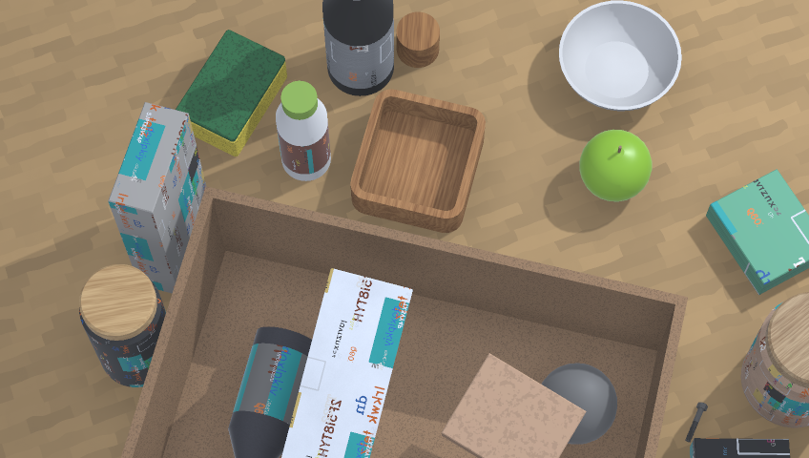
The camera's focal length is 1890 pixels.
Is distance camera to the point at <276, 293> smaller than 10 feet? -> yes
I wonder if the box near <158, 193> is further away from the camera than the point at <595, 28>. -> no
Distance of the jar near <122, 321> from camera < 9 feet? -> yes
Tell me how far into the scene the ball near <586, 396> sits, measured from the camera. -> roughly 5.0 feet
